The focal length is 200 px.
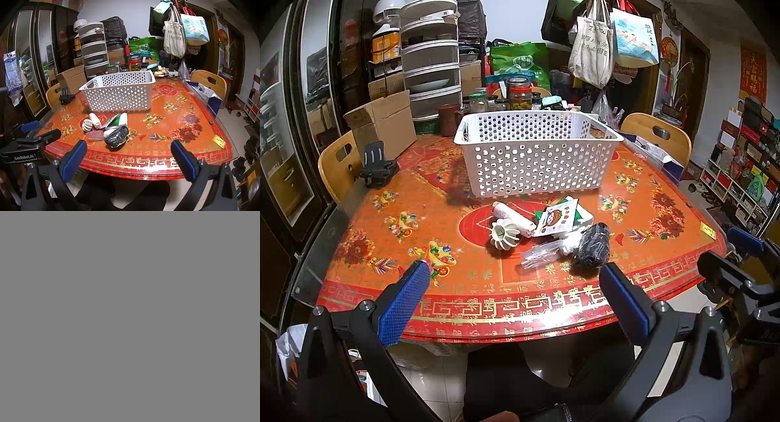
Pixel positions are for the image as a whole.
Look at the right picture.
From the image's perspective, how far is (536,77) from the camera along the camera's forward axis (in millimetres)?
1109

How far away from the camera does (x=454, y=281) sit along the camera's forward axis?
24.8 cm

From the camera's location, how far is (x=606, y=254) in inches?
9.31

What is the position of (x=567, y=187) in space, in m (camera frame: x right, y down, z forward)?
(0.104, -0.033, 0.381)

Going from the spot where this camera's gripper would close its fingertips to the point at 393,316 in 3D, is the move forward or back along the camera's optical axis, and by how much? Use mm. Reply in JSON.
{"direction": "back", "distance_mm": 65}

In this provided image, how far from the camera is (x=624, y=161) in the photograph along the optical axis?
0.52 metres

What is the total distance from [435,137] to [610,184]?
2.005 feet

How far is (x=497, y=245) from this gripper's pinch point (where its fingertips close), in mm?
142

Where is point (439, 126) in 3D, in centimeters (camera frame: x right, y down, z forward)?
(-29.5, -30.7, 70.4)

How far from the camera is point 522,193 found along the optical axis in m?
0.37

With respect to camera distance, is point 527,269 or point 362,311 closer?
point 362,311

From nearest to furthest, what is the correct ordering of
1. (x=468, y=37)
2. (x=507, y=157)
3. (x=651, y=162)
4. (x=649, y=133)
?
(x=507, y=157), (x=651, y=162), (x=649, y=133), (x=468, y=37)

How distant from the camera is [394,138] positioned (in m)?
0.52

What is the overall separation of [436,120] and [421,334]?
2.389 feet

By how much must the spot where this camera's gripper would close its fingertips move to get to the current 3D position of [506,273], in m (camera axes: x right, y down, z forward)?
(-0.011, 0.059, 0.130)

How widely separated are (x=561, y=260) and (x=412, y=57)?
0.80 meters

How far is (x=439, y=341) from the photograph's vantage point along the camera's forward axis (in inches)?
7.38

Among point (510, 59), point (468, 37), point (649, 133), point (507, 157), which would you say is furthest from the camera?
point (510, 59)

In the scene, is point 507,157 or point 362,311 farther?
point 507,157

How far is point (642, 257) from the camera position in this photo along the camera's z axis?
26.6cm

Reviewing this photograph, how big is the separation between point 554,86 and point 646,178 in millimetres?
1062

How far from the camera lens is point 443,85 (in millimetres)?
650

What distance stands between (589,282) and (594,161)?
214 mm

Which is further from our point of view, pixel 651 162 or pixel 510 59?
pixel 510 59

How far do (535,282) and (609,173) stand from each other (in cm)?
35.5

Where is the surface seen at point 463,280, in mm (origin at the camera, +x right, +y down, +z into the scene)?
(-69, 102, 251)

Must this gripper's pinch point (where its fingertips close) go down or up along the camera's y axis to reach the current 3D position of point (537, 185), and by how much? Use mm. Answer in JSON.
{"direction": "up", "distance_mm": 69}
